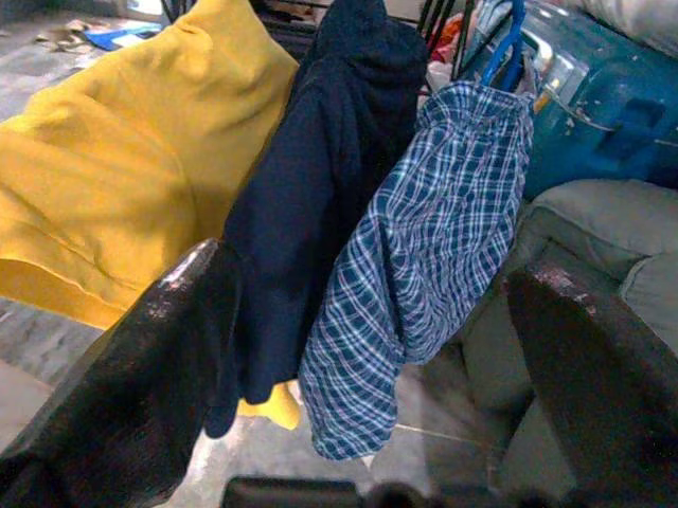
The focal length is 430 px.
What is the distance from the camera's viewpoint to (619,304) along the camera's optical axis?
78mm

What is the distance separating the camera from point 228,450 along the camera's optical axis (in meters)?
0.78

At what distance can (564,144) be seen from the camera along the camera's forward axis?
662 mm

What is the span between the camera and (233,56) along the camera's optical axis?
0.968 feet

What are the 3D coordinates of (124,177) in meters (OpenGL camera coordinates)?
(-0.130, 0.044, -0.261)

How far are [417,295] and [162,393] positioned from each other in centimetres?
21.5

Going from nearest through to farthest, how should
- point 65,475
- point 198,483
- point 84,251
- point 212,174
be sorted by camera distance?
point 65,475 < point 84,251 < point 212,174 < point 198,483

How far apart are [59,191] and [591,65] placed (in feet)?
2.19

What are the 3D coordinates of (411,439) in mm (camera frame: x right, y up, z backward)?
(146, -382, -861)

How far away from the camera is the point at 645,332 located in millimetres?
71

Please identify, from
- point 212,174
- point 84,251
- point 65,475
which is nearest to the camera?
point 65,475

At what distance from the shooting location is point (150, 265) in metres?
0.28

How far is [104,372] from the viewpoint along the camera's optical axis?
0.06m

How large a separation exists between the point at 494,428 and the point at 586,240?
47.6 cm

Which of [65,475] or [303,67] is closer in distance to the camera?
[65,475]

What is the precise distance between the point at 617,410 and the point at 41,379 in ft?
3.32

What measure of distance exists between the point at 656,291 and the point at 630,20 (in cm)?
51.9

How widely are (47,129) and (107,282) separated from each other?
89 millimetres

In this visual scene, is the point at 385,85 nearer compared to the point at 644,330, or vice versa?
the point at 644,330

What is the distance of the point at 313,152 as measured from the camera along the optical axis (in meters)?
0.26

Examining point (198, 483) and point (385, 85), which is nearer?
point (385, 85)

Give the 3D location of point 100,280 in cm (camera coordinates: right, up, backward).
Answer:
(-13.8, -1.8, -24.9)

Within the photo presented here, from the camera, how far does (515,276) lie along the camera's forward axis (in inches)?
4.08
